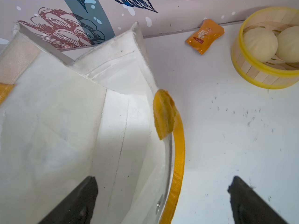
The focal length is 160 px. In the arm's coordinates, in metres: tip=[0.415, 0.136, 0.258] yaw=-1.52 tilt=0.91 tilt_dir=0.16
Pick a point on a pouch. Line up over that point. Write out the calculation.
Pouch: at (46, 138)
Going straight down, the gripper lands at: (178, 176)
Offset right in the image: about -0.205 m
Offset up in the image: about 0.052 m
Image right, in the arm's axes = (cos(yaw), sin(yaw)) = (cos(-1.52), sin(-1.52)) = (0.051, -0.999)
Image up, in the arm's axes = (-sin(yaw), cos(yaw)) = (0.999, 0.051)
Move = offset right * image right + offset up * image up = -0.205 * (0.051, -0.999) + 0.052 * (0.999, 0.051) = (0.041, 0.207) m
Goal = tip + move = (0.415, 0.136) + (0.041, 0.207) = (0.456, 0.343) m
Distance to move = sqrt(0.041^2 + 0.207^2) = 0.211 m
Lined up before moving (within 0.02 m)? 0.211 >= 0.02, so no
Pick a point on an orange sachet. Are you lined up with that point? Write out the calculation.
Orange sachet: at (204, 36)
Going straight down, the gripper lands at: (178, 176)
Offset right in the image: about 0.083 m
Offset up in the image: about 0.314 m
Image right, in the arm's axes = (cos(yaw), sin(yaw)) = (cos(-1.52), sin(-1.52)) = (0.051, -0.999)
Image up, in the arm's axes = (-sin(yaw), cos(yaw)) = (0.999, 0.051)
Move = offset right * image right + offset up * image up = 0.083 * (0.051, -0.999) + 0.314 * (0.999, 0.051) = (0.318, -0.067) m
Goal = tip + move = (0.415, 0.136) + (0.318, -0.067) = (0.733, 0.069) m
Distance to move = sqrt(0.318^2 + (-0.067)^2) = 0.325 m
Lined up (within 0.02 m)? 0.325 >= 0.02, so no
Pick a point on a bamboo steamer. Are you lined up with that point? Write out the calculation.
Bamboo steamer: at (251, 72)
Going straight down, the gripper lands at: (178, 176)
Offset right in the image: about 0.169 m
Offset up in the image: about 0.192 m
Image right, in the arm's axes = (cos(yaw), sin(yaw)) = (cos(-1.52), sin(-1.52)) = (0.051, -0.999)
Image up, in the arm's axes = (-sin(yaw), cos(yaw)) = (0.999, 0.051)
Move = offset right * image right + offset up * image up = 0.169 * (0.051, -0.999) + 0.192 * (0.999, 0.051) = (0.200, -0.159) m
Goal = tip + move = (0.415, 0.136) + (0.200, -0.159) = (0.615, -0.023) m
Distance to move = sqrt(0.200^2 + (-0.159)^2) = 0.256 m
Lined up (within 0.02 m)? 0.256 >= 0.02, so no
